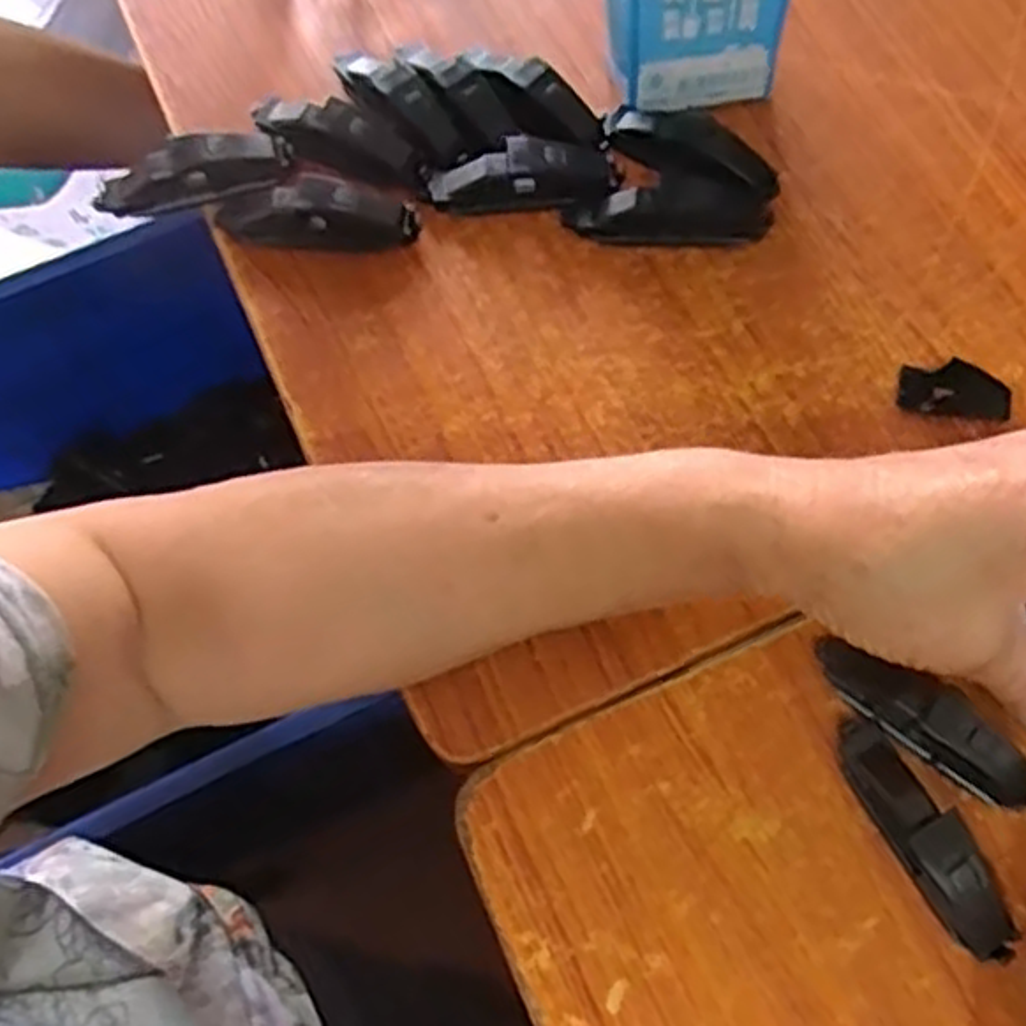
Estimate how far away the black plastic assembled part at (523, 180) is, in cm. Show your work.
Endpoints: (428, 183), (615, 169)
Real size ≈ 7.6 cm
Size in the image = sqrt((615 - 428)^2 + (183 - 169)^2) = 188 px
Focal length ≈ 1050 px
Distance = focal length * real size / size in the image = 1050 * 7.6 / 188 = 42.4 cm
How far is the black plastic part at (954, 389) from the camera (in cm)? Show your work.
Endpoints: (897, 382), (1012, 394)
Real size ≈ 4.3 cm
Size in the image = sqrt((1012 - 897)^2 + (394 - 382)^2) = 116 px
Distance = focal length * real size / size in the image = 1050 * 4.3 / 116 = 38.9 cm
